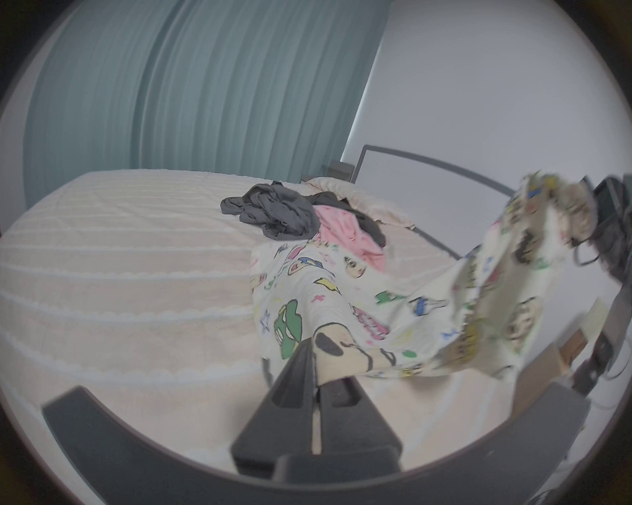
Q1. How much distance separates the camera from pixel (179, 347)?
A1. 137 millimetres

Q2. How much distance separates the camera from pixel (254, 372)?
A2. 147 millimetres

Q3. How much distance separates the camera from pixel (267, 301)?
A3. 205 millimetres

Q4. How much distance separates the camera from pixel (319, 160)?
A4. 1573 millimetres

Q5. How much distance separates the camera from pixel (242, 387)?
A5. 130 millimetres

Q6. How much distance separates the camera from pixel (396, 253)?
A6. 538 millimetres

